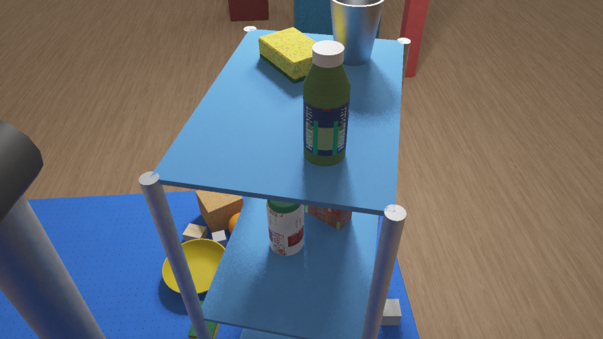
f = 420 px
how about the spot at pixel <302, 237>, is it farther than 0.4 m from the camera
yes
camera to the block at <194, 232> distance pls
[m]
1.137 m
Which is farther away in this picture, the bottle at <326, 105> or the sponge at <288, 53>?
the sponge
Give me the direct distance from the sponge at <288, 53> to the bottle at <326, 105>. [m]
0.212 m
Which has the larger depth value, the spot at pixel <212, 261> or the spot at pixel <37, 284>?
the spot at pixel <212, 261>
For this photo, is the spot at pixel <59, 283> or the spot at pixel <365, 72> closer to the camera?
the spot at pixel <59, 283>
Depth reading at the spot at pixel <262, 155>, in m?
0.482 m
the depth at the spot at pixel <217, 255>, in m?
1.088 m
